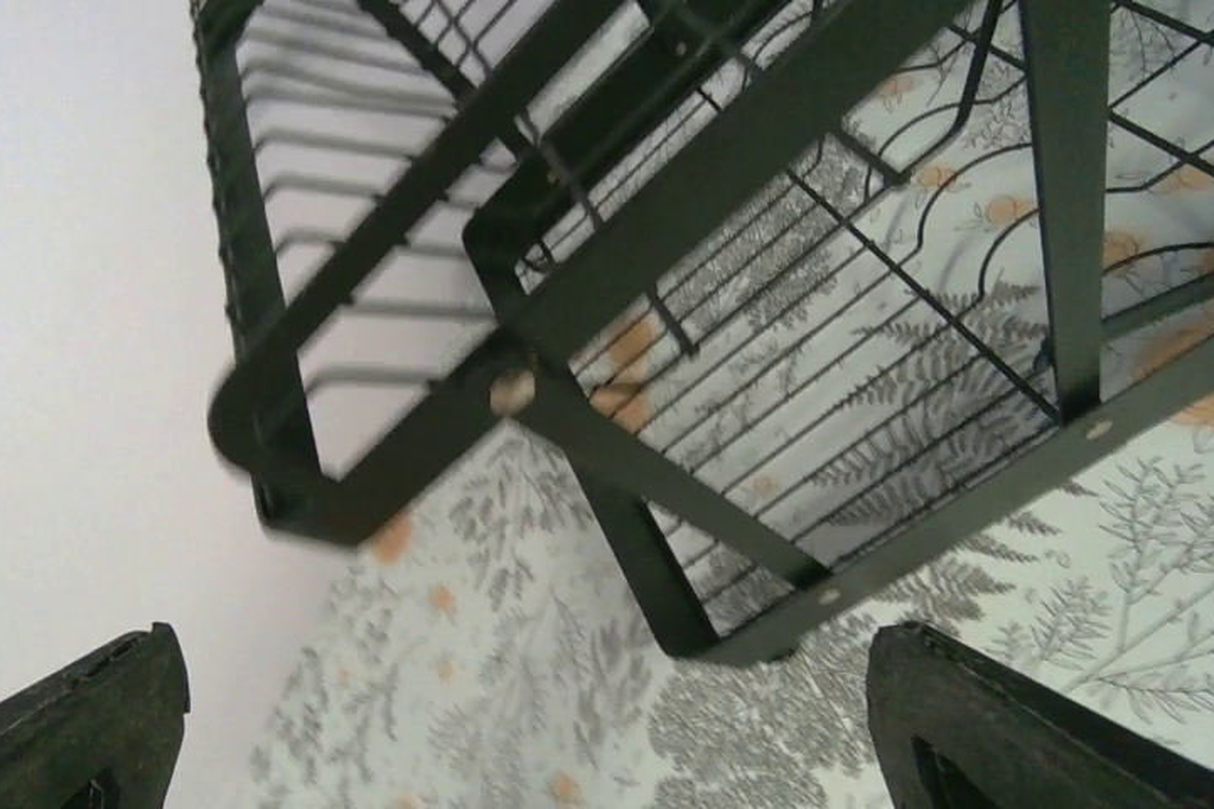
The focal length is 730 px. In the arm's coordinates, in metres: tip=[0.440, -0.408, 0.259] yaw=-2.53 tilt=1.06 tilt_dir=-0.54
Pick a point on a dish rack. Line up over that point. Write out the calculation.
Dish rack: pixel (617, 152)
Going straight down, the gripper lands at: (921, 740)
Offset right in the image: about -0.080 m
Offset up in the image: about 0.316 m
Image right, in the arm's axes = (cos(yaw), sin(yaw)) = (cos(-2.53), sin(-2.53)) = (-0.819, -0.574)
Image up, in the arm's axes = (-sin(yaw), cos(yaw)) = (0.574, -0.819)
Move = offset right * image right + offset up * image up = -0.080 * (-0.819, -0.574) + 0.316 * (0.574, -0.819) = (0.247, -0.213) m
New position = tip + move = (0.440, -0.408) + (0.247, -0.213) = (0.687, -0.621) m
Length of the move = sqrt(0.247^2 + (-0.213)^2) = 0.326 m
Lined up to begin with (within 0.02 m)? 0.326 >= 0.02, so no
